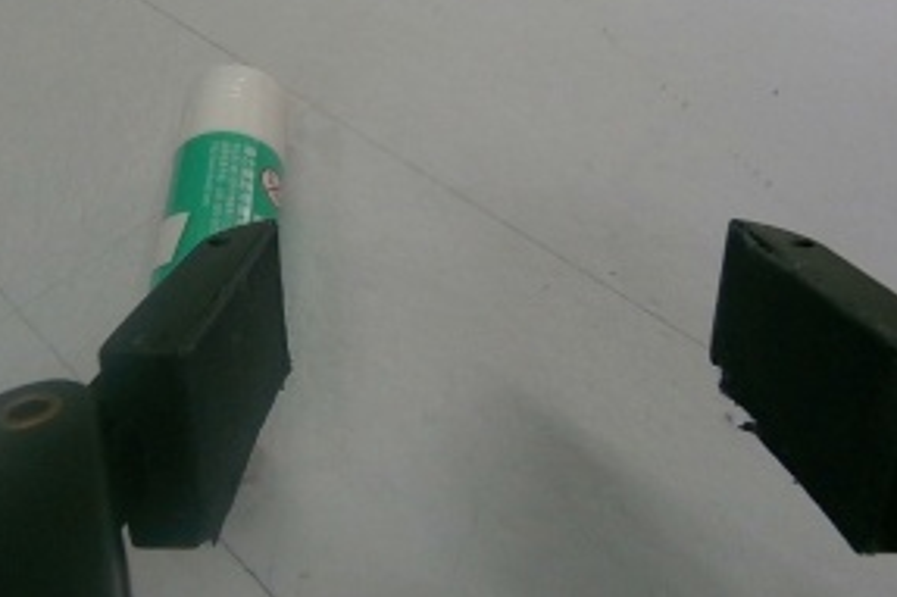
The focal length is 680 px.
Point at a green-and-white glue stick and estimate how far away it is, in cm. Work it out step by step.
Pixel: (232, 151)
Endpoints: (176, 170), (277, 190)
Apparent size = √((277 - 176)² + (190 - 170)²) = 103 px
Real size ≈ 2.2 cm
Depth = focal length · real size / apparent size = 680 · 2.2 / 103 = 14.5 cm
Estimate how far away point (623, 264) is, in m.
0.164
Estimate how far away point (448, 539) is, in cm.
12.4
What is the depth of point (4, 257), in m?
0.165
